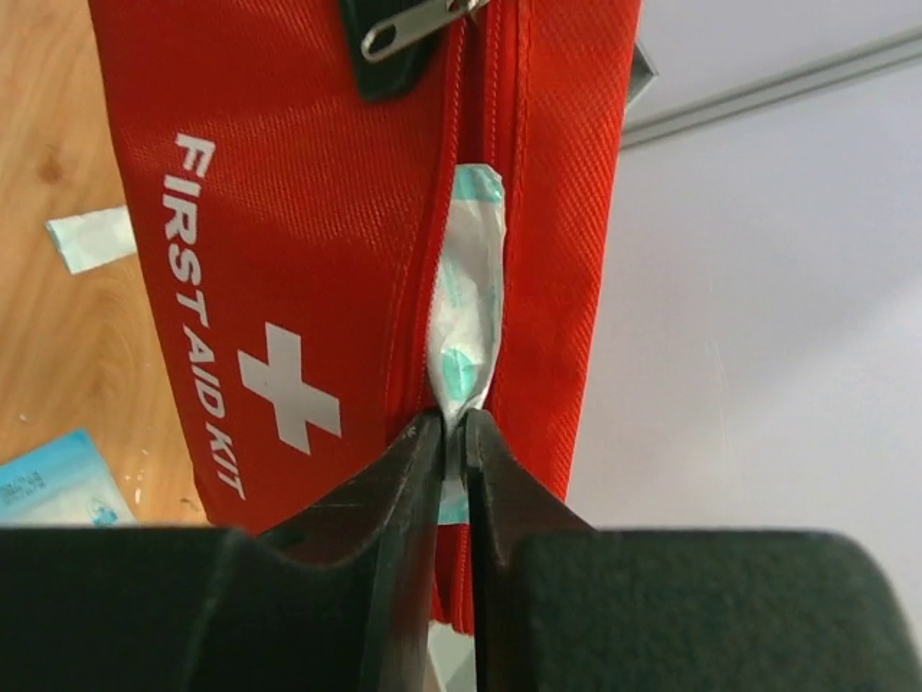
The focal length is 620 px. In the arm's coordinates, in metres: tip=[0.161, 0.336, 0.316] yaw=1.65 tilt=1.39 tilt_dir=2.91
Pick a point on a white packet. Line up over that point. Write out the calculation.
White packet: at (468, 289)
Going straight down, the gripper lands at: (290, 444)
Offset right in the picture ≈ -0.020 m (measured in the arm's xy plane; from this camera angle, the point appears right of the landing spot)
Offset up in the picture ≈ 0.023 m
Picture right, in the arm's axes = (cos(yaw), sin(yaw)) = (cos(1.65), sin(1.65)) = (-0.079, 0.997)
Picture up, in the arm's axes = (-sin(yaw), cos(yaw)) = (-0.997, -0.079)
Move = offset right * picture right + offset up * picture up = -0.020 * (-0.079, 0.997) + 0.023 * (-0.997, -0.079) = (-0.021, -0.022) m
Target = tip + move = (0.161, 0.336) + (-0.021, -0.022) = (0.140, 0.314) m
Distance to move = sqrt((-0.021)^2 + (-0.022)^2) = 0.030 m
Lined up before the move (within 0.02 m)? 0.030 >= 0.02, so no
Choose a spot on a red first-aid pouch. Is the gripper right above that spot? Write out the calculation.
Red first-aid pouch: at (287, 176)
Going straight down, the gripper lands at: (290, 444)
Offset right in the picture ≈ -0.041 m
Offset up in the picture ≈ 0.053 m
Picture right, in the arm's axes = (cos(yaw), sin(yaw)) = (cos(1.65), sin(1.65)) = (-0.079, 0.997)
Picture up, in the arm's axes = (-sin(yaw), cos(yaw)) = (-0.997, -0.079)
Move = offset right * picture right + offset up * picture up = -0.041 * (-0.079, 0.997) + 0.053 * (-0.997, -0.079) = (-0.050, -0.045) m
Target = tip + move = (0.161, 0.336) + (-0.050, -0.045) = (0.111, 0.291) m
Distance to move = sqrt((-0.050)^2 + (-0.045)^2) = 0.067 m
Lined up (within 0.02 m)? 0.067 >= 0.02, so no
